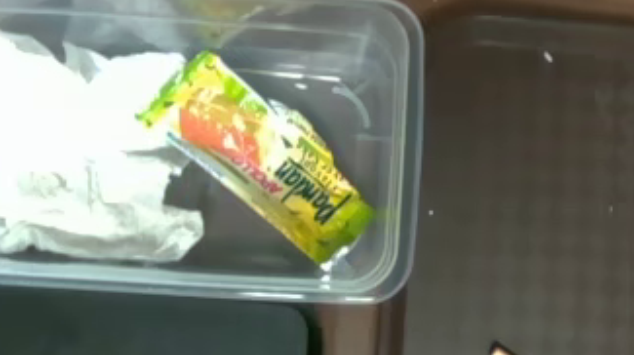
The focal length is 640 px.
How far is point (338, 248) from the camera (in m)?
0.348
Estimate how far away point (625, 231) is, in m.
0.369
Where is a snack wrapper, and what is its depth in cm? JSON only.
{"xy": [256, 143], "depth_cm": 35.2}
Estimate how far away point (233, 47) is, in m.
0.343
